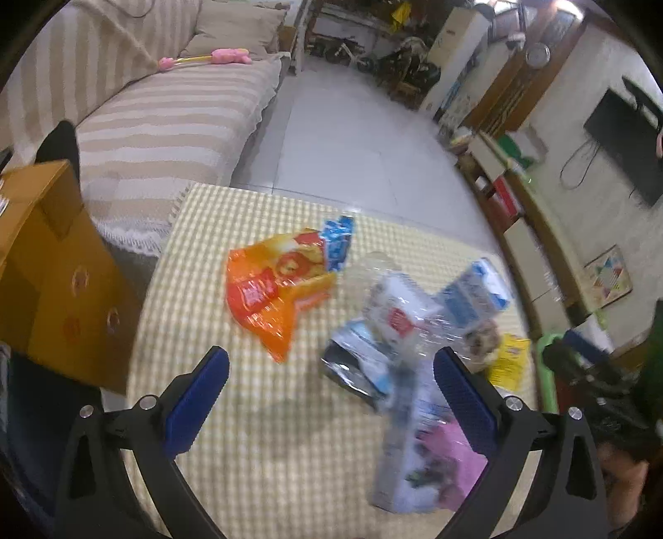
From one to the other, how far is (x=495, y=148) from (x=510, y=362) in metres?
1.780

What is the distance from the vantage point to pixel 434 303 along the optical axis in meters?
0.202

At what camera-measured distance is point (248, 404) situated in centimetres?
17.5

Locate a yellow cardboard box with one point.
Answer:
[54, 274]

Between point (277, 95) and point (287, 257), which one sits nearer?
point (287, 257)

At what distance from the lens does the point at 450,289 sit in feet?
0.703

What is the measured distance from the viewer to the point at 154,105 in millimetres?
430

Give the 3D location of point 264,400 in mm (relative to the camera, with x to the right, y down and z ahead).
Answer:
(-54, 97, 182)

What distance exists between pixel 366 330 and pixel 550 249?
1361mm

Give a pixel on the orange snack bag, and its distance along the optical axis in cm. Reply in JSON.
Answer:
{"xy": [278, 286], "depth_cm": 20.1}

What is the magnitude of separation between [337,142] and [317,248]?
1.337 meters

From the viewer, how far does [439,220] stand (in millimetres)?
1220

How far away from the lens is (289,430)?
6.89 inches

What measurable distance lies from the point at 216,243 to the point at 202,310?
0.074m

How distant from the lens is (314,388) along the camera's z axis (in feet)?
0.660

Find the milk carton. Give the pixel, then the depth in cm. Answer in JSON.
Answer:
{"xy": [477, 294], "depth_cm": 19.2}

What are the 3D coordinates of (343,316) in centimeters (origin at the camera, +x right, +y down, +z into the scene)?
(1.0, 3.6, 24.7)

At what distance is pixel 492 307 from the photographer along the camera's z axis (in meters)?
0.182

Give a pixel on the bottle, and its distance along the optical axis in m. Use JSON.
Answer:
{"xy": [398, 315], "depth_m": 0.190}

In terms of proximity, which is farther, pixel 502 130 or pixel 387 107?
pixel 387 107

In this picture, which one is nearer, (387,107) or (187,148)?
(187,148)
